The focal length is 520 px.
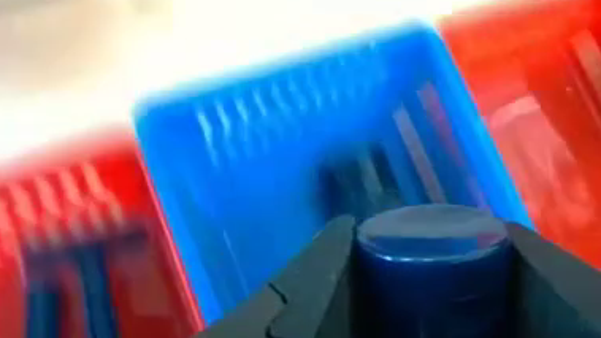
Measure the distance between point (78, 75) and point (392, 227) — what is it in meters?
0.207

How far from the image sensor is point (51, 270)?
0.206 metres

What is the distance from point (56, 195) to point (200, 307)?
8.1 centimetres

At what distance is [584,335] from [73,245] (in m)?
0.190

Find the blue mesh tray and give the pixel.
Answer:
[241,156]

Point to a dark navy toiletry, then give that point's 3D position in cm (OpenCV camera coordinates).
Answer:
(433, 283), at (2.1, 1.8, 8.0)

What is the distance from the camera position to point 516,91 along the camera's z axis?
0.878ft

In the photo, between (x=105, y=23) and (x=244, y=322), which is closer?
(x=244, y=322)

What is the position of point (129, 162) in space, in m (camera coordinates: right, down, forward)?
(-0.062, -0.003, 0.200)

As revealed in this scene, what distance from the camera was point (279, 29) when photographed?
0.913 feet

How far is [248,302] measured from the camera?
72mm

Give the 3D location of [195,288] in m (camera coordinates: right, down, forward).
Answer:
(-0.029, 0.034, 0.155)

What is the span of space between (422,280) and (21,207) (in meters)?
0.167

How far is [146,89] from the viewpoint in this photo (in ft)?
0.848

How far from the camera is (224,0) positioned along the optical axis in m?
0.277

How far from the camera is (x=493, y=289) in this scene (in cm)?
8.2

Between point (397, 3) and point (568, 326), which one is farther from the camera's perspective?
point (397, 3)

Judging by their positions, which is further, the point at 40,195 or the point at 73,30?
the point at 73,30

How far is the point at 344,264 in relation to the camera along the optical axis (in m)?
0.083
